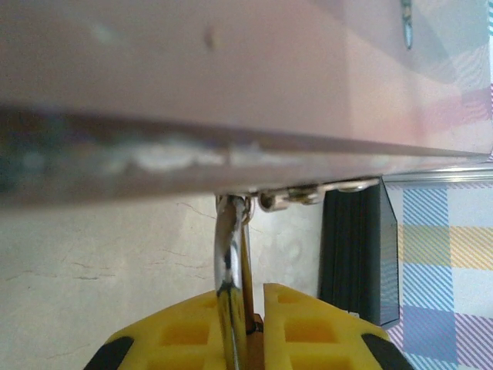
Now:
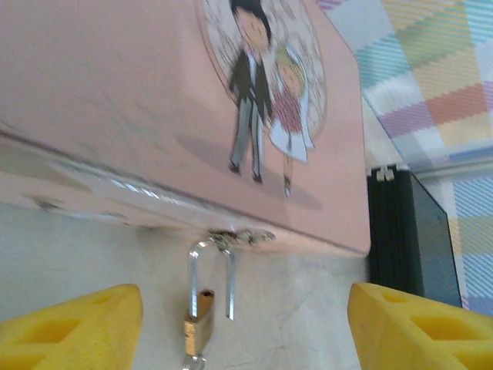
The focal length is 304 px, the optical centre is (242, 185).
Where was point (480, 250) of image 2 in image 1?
[420, 259]
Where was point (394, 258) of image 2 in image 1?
[351, 273]
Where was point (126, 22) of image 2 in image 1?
out of view
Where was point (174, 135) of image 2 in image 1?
out of view
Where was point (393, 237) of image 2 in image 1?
[353, 247]
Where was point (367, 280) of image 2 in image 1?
[318, 294]
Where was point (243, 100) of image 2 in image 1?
out of view
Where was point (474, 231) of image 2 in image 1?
[417, 240]
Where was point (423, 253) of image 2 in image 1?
[382, 268]
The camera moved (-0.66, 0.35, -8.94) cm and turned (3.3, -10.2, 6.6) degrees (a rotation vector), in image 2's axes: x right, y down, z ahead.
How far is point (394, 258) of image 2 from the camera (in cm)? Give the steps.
In image 1: (351, 273)
Lens distortion: small
Corrected for the turn = (351, 273) rotated by (-3.3, 10.2, -6.6) degrees = (432, 283)
Parallax in x = 432 − 394 = 38 px
Pixels from centre = 432 − 242 = 190 px
Depth = (focal length × move right − pixels from centre × move ahead) ÷ parallax = (304 × (-0.66) − 190 × (-8.94)) ÷ 38 = (-200.64 − (-1698.6)) ÷ 38 = 1497.96 ÷ 38 = 39.4 cm
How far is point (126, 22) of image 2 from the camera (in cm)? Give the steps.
In image 1: out of view, so can't triangulate
Depth by eye ≈ 9.6 cm
